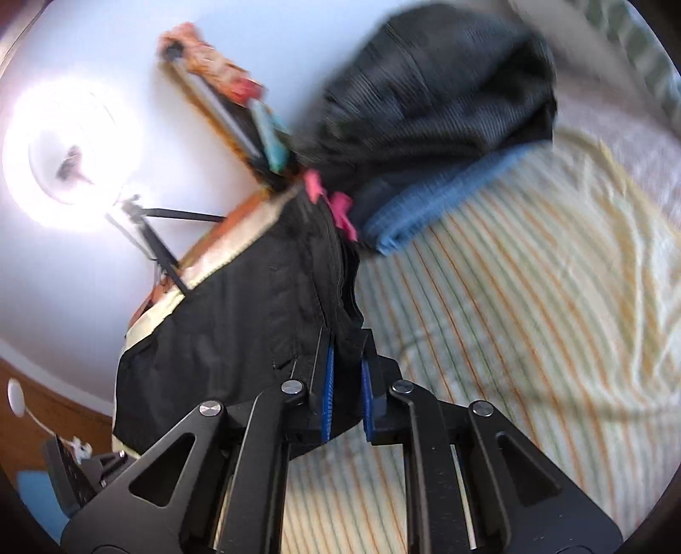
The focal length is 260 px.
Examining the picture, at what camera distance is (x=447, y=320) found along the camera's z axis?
15.9 cm

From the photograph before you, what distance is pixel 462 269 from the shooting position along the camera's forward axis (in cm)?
17.2

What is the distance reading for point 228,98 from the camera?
10.45 inches

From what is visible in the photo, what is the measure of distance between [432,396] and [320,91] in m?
0.428

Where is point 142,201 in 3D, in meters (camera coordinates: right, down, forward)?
(-0.382, -0.132, 0.385)

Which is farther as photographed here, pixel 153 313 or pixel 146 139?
pixel 153 313

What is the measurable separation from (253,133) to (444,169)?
0.864 ft

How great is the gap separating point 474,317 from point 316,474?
15.2 cm

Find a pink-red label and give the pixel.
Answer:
[331, 204]

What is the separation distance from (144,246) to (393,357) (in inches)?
21.85

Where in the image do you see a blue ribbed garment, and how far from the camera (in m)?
(443,191), 0.189 m

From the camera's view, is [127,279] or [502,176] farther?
[127,279]

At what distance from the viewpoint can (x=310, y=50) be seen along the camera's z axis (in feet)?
0.963

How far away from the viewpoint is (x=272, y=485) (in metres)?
0.041

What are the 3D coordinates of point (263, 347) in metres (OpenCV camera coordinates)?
(-0.068, 0.067, 0.215)

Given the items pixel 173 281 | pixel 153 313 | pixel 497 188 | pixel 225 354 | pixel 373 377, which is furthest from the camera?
pixel 153 313

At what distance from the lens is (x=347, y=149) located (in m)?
0.181

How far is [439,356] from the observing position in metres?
0.150

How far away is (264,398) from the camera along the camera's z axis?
0.232ft
